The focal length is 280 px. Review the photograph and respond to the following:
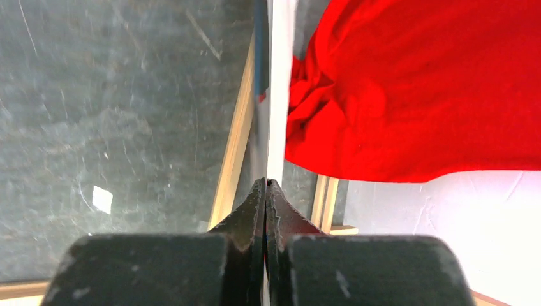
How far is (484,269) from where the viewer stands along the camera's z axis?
43.9cm

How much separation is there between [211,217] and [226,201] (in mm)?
33

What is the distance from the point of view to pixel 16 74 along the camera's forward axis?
248mm

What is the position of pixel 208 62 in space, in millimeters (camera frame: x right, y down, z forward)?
(-80, -121, 365)

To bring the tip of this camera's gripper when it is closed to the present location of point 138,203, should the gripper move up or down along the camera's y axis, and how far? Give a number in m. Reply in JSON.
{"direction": "down", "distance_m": 0.042}

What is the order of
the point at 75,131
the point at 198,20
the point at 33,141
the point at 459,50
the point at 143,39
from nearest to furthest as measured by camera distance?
1. the point at 33,141
2. the point at 75,131
3. the point at 143,39
4. the point at 198,20
5. the point at 459,50

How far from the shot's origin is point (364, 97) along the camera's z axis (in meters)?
0.484

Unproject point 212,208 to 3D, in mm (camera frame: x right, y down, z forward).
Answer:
(-80, 77, 389)

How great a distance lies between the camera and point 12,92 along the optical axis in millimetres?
248

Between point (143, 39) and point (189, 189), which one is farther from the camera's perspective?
point (189, 189)

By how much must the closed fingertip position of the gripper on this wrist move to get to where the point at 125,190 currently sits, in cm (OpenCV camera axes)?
(-16.4, 2.5, 16.6)

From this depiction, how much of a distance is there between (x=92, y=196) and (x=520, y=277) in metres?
0.591

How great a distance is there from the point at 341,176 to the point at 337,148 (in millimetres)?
52

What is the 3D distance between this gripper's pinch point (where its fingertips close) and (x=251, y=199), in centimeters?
4.0

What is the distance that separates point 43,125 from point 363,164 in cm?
45.8

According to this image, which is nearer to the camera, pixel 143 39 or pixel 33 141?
pixel 33 141

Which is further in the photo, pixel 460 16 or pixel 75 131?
pixel 460 16

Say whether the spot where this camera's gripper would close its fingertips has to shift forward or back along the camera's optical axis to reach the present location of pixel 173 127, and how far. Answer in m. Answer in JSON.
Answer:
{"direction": "forward", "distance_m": 0.194}

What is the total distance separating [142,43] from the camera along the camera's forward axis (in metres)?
0.311

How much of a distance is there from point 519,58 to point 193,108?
42.8 cm

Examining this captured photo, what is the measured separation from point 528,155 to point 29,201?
60.3 centimetres

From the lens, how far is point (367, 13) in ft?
1.348

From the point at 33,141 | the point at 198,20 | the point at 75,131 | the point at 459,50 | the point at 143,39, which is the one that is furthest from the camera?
the point at 459,50

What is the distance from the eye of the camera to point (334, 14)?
40.1 cm

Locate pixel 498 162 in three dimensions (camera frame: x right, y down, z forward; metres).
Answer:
(0.337, 0.013, 0.401)

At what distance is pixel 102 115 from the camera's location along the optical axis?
294mm

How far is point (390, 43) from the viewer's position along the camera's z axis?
428mm
